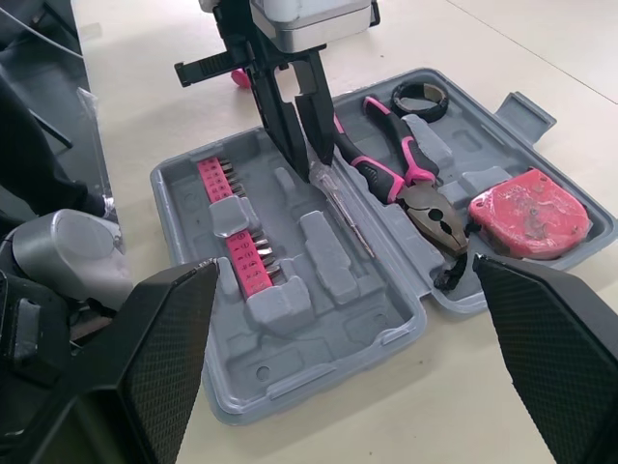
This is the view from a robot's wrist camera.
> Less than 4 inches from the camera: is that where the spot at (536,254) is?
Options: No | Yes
No
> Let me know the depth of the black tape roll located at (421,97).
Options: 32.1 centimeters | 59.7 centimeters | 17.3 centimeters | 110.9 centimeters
32.1 centimeters
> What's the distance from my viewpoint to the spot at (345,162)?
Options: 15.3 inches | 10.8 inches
10.8 inches
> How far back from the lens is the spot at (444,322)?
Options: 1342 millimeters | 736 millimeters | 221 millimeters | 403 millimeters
221 millimeters
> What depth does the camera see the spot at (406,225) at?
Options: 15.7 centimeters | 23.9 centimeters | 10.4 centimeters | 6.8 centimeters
23.9 centimeters
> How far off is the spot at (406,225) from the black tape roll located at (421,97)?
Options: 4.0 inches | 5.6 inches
5.6 inches
